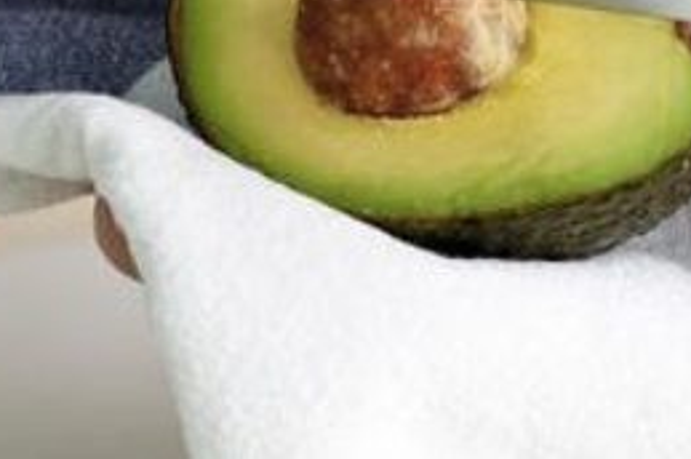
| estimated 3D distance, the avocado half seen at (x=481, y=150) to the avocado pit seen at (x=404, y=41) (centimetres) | 2.6 |
